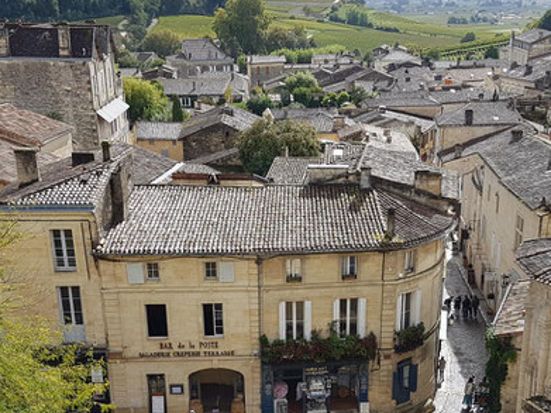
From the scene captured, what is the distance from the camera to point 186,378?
3163cm

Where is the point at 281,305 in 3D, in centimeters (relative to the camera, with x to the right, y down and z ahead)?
(26, 421, 3054)

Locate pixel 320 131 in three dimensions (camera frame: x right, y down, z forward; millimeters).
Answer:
(4525, -7411, 71180)

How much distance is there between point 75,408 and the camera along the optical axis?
30435 millimetres

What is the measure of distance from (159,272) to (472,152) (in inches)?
1384

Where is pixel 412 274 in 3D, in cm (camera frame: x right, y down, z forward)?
(599, 296, 3097)

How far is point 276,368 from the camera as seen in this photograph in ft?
102

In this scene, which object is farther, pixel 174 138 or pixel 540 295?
pixel 174 138

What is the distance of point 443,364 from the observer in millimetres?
35649

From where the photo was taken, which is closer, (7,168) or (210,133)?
(7,168)

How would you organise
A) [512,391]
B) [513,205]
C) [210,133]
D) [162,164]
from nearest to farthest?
[512,391], [513,205], [162,164], [210,133]

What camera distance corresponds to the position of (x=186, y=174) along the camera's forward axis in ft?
144

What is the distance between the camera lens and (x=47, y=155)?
48.2m

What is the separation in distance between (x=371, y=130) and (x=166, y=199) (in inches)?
1508

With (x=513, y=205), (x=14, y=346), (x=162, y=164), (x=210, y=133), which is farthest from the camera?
(x=210, y=133)

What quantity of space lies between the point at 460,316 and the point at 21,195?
25701 millimetres

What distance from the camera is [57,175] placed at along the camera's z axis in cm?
3441

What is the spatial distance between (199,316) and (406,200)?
10963 millimetres

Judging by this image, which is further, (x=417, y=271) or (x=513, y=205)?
(x=513, y=205)

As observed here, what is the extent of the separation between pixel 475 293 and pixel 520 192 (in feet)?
33.2

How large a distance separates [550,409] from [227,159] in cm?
4892

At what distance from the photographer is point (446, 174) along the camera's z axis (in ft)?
138

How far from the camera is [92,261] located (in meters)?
29.9
